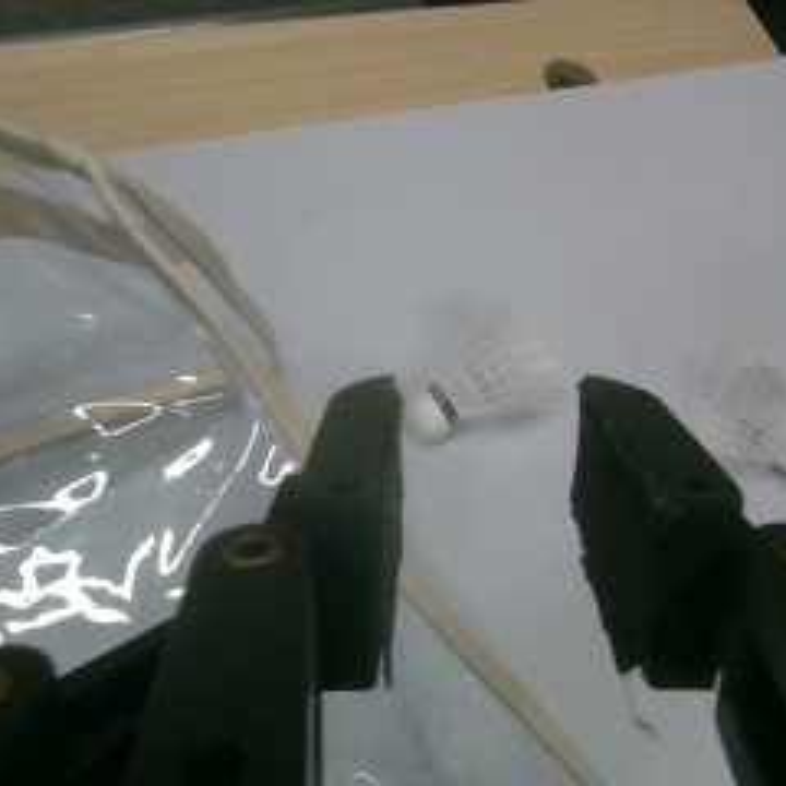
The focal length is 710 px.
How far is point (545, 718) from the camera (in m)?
0.36
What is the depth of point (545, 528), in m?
0.39
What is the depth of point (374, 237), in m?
0.42
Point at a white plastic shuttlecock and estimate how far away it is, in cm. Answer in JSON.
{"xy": [754, 433], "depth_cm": 45.1}
